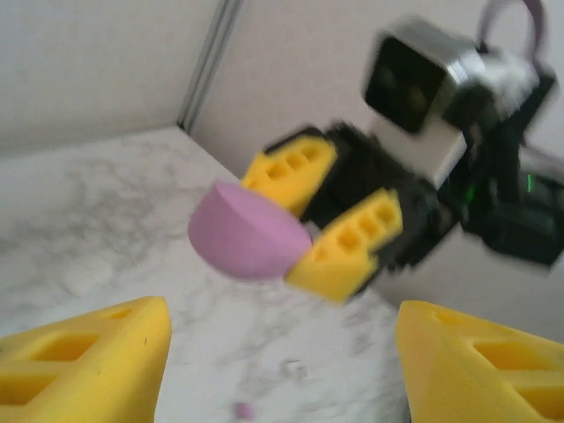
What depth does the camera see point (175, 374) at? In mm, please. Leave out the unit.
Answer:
410
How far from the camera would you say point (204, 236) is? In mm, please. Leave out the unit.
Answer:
127
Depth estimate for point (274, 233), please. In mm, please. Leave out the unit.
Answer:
128
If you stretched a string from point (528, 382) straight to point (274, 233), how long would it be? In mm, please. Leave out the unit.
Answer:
85
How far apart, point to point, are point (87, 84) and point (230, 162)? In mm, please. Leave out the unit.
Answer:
369
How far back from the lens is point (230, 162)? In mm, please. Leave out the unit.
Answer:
885
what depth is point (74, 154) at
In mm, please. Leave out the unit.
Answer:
600
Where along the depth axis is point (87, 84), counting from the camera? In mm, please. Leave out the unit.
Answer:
597
